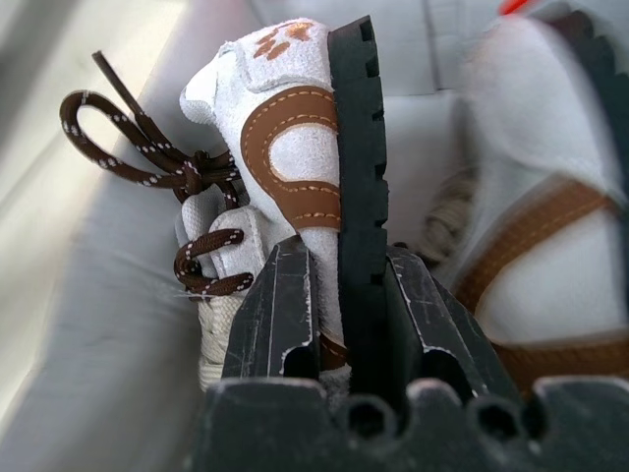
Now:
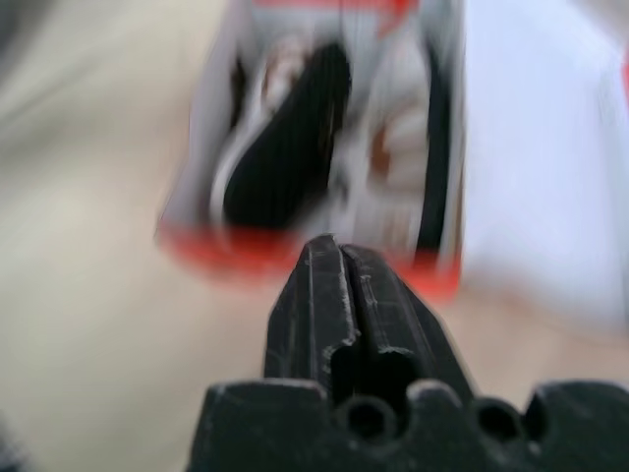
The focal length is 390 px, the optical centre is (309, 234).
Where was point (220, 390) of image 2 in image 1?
on the gripper
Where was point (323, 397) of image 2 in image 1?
on the gripper
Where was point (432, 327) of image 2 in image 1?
on the gripper
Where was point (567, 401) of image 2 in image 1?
on the gripper
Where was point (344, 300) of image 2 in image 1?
on the gripper
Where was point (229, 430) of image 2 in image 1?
on the gripper
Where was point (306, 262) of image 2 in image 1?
on the gripper
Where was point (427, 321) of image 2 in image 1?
on the gripper
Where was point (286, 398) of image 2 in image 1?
on the gripper
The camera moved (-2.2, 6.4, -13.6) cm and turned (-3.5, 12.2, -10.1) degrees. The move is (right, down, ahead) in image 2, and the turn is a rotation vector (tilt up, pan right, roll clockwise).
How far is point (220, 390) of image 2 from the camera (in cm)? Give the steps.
Same point in image 1: it moves with the camera, so can't triangulate
Estimated depth ~ 5.2 cm
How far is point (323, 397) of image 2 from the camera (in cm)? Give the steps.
Same point in image 1: it moves with the camera, so can't triangulate
Estimated depth ~ 5.2 cm
